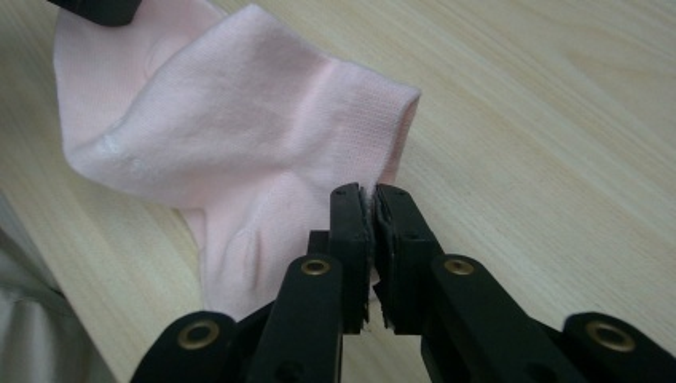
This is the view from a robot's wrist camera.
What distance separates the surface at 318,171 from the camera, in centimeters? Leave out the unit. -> 10.2
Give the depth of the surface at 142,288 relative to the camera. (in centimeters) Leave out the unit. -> 13.7
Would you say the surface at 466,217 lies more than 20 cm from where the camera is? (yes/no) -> no
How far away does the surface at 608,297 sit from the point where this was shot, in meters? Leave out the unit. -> 0.131
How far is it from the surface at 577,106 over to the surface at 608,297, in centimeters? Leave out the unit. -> 8.6
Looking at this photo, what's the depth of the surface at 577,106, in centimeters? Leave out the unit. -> 16.0
